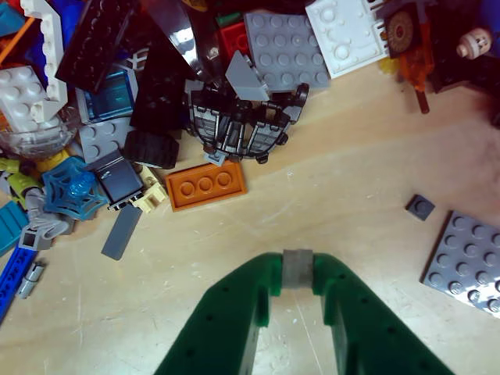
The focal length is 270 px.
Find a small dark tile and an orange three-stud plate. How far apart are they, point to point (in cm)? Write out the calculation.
Small dark tile: pixel (419, 206), depth ≈ 13.9 cm
Orange three-stud plate: pixel (205, 185), depth ≈ 14.5 cm
Gap in the image plane ≈ 11.2 cm
Depth gap = 14.5 − 13.9 = 0.6 cm
Total distance = √(gap in the image plane² + depth gap²) = √(11.2² + 0.6²) = 11.2 cm
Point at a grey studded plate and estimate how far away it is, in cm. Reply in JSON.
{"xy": [469, 262], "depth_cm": 13.5}
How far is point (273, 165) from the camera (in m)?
0.15
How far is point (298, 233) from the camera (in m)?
0.14
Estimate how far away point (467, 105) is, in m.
0.14
